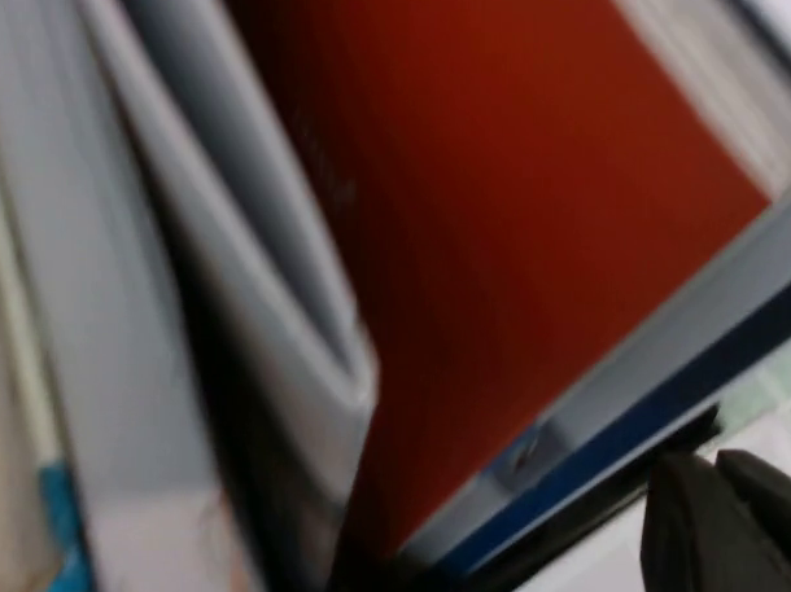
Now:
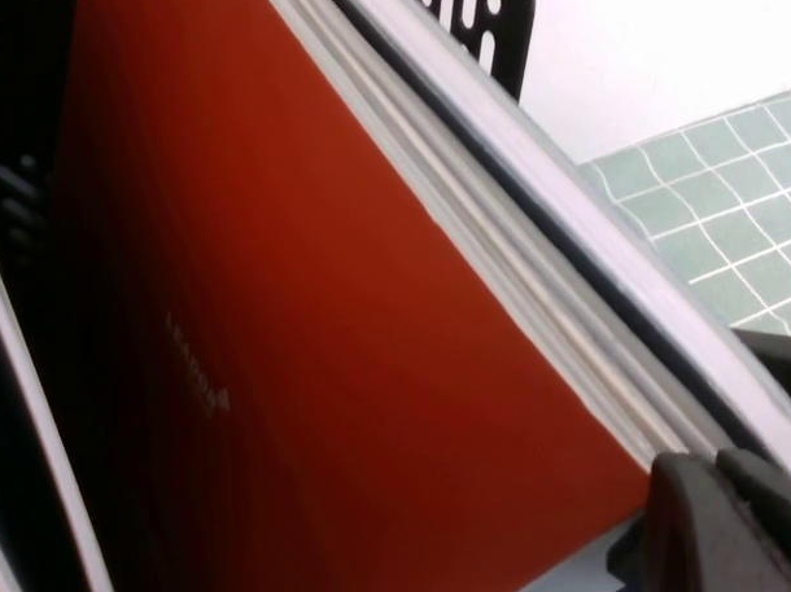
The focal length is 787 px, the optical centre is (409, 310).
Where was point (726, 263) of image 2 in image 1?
out of view
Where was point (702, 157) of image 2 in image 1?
out of view
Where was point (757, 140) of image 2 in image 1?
out of view
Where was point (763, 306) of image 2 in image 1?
out of view
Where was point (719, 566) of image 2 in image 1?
on the gripper
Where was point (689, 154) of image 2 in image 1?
out of view
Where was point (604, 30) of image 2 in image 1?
out of view
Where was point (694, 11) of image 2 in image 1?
out of view
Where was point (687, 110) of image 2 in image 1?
out of view
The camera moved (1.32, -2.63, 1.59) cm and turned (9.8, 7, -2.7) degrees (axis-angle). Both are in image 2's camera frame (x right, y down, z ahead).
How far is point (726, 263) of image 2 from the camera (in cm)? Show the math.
Same point in image 1: out of view, so can't triangulate
Estimated depth ~ 60.0 cm
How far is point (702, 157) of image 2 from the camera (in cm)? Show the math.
Same point in image 1: out of view, so can't triangulate
Estimated depth ~ 66.9 cm
